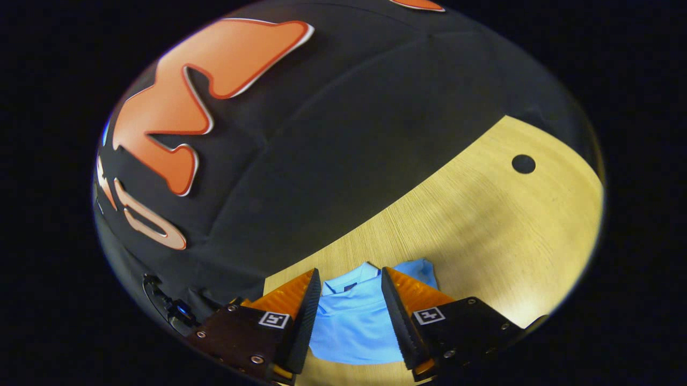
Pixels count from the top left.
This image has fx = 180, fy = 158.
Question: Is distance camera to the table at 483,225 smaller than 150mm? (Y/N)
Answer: N

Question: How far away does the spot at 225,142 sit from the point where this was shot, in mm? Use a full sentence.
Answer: The estimated depth of the spot at 225,142 from the camera is 184mm.

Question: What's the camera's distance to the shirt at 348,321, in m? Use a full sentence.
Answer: The shirt at 348,321 lies at roughly 0.246m from the camera.

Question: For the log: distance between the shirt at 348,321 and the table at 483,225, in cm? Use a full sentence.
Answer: Measured point to point, the shirt at 348,321 and the table at 483,225 are 30.8cm apart.

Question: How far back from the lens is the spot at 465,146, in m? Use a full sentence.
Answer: The z-distance from the camera to the spot at 465,146 is 0.301m.

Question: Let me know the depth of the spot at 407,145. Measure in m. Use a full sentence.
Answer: The spot at 407,145 lies at roughly 0.268m from the camera.

